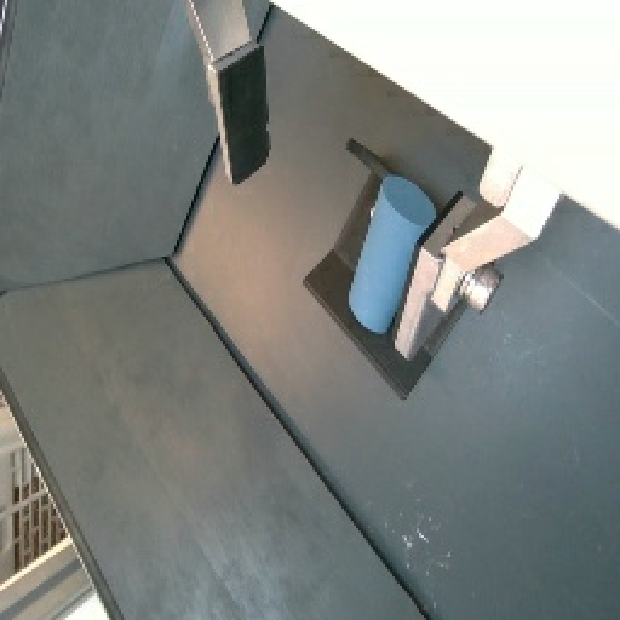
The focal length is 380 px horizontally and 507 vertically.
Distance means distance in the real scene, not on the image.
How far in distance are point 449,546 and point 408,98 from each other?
0.993ft

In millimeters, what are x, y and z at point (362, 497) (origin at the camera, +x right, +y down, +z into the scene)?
(59, 142, 380)

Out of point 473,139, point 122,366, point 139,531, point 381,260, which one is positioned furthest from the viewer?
point 122,366

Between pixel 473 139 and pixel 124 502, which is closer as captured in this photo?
pixel 473 139

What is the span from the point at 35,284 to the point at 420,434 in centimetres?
47.4

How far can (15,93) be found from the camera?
380 millimetres

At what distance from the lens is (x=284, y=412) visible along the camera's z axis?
16.47 inches

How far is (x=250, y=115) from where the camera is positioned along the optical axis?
6.00 inches

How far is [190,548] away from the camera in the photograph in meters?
0.364

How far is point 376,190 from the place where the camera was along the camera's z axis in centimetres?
33.9

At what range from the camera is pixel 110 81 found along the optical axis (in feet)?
1.265

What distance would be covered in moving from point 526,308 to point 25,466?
0.978m

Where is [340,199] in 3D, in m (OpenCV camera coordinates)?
(0.036, -0.079, 0.364)

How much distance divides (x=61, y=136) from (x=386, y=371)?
38.4cm

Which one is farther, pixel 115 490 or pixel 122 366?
pixel 122 366

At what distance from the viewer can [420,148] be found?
1.066ft

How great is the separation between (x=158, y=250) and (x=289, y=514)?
281 millimetres

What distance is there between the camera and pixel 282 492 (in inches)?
15.11

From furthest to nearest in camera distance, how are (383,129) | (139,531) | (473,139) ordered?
1. (139,531)
2. (383,129)
3. (473,139)

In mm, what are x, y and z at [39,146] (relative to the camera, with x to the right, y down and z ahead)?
(-284, -132, 404)

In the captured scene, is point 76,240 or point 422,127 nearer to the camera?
point 422,127

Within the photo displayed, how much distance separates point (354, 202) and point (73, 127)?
1.001 feet

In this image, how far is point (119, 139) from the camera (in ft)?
1.344
